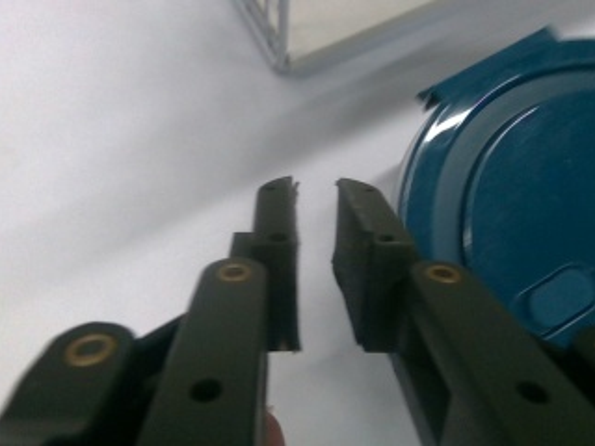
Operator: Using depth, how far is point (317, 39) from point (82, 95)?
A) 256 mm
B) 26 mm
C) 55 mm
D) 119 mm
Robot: D
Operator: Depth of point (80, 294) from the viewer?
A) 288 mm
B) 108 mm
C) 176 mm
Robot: C
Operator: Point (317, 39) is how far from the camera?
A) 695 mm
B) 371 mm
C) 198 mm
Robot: C
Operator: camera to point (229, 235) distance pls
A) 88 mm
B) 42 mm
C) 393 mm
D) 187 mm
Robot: D
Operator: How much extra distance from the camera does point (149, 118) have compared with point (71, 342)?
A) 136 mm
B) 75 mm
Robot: A
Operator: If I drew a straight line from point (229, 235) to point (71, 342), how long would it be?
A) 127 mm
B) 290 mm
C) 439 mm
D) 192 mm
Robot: A
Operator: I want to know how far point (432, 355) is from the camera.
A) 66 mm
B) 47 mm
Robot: A
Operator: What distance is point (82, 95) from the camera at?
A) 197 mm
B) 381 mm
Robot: A
